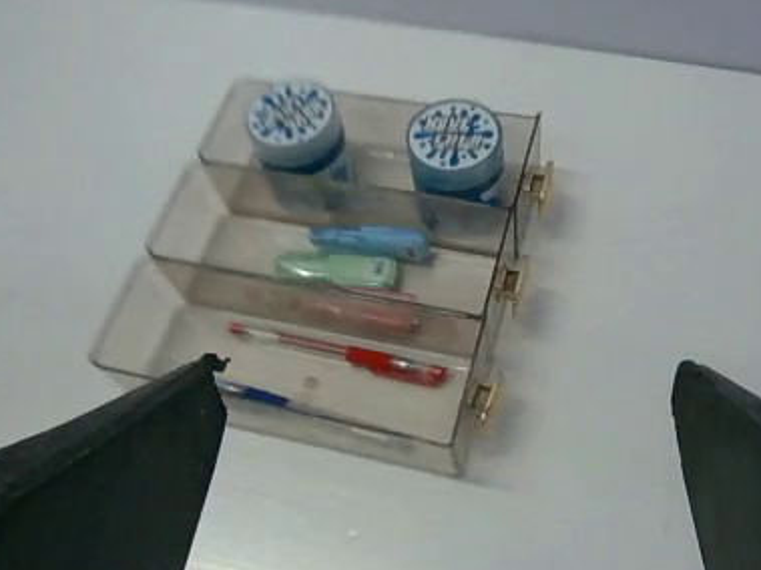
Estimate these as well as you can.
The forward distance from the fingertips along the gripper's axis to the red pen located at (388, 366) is 203 mm.
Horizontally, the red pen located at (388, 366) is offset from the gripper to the left.
